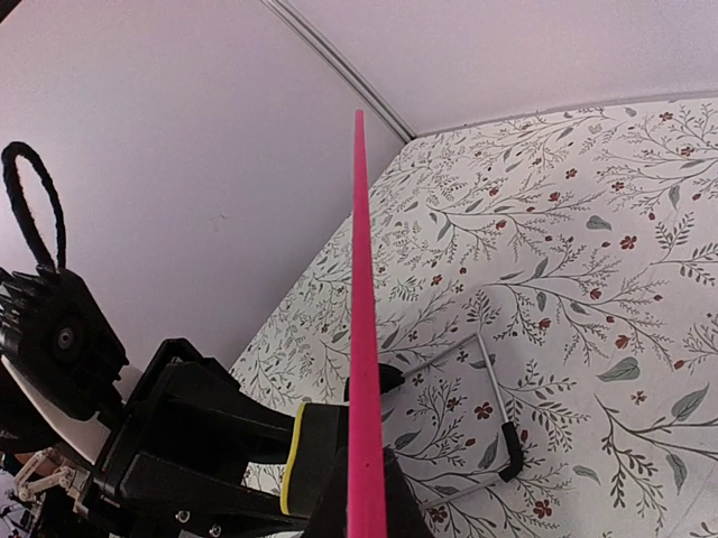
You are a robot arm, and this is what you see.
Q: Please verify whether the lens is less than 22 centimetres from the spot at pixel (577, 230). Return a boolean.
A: False
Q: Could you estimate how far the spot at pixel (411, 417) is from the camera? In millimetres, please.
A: About 355 millimetres
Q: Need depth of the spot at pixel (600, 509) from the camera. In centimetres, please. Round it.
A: About 18 centimetres
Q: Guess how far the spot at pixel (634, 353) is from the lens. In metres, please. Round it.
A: About 0.23 metres
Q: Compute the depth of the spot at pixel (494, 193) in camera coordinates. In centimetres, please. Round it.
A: About 49 centimetres
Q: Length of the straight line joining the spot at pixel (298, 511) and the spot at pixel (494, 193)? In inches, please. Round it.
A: About 19 inches
